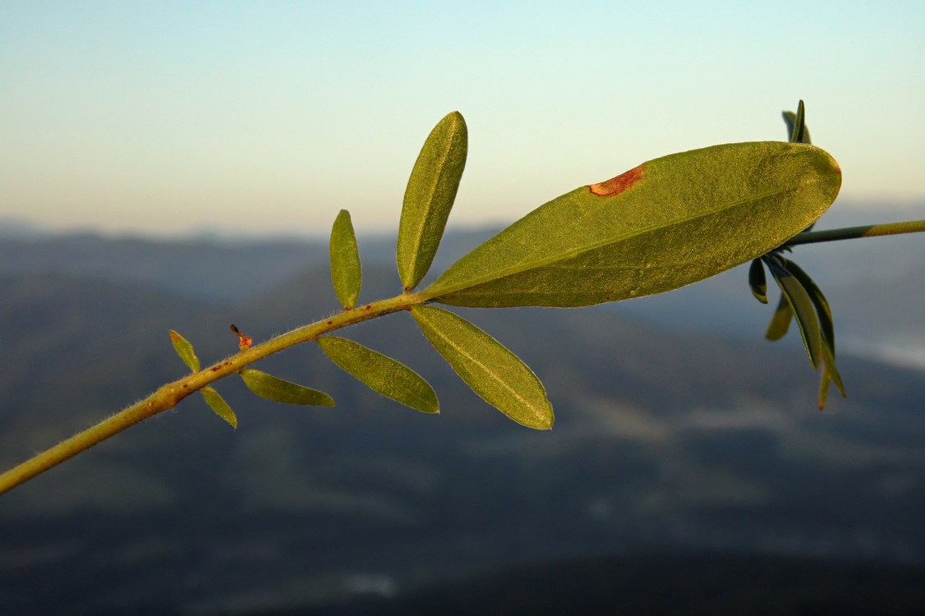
In the real scene, pixel 786,218 and the small oval leaflet @ 431,198 are separated by 28 millimeters, point to point.
From where the picture was taken, pixel 656,270 is about 81 millimeters away.
The distance of pixel 705,238 from pixel 510,242 is about 15 millimeters.
The small oval leaflet @ 431,198 is at a depth of 87 millimeters.
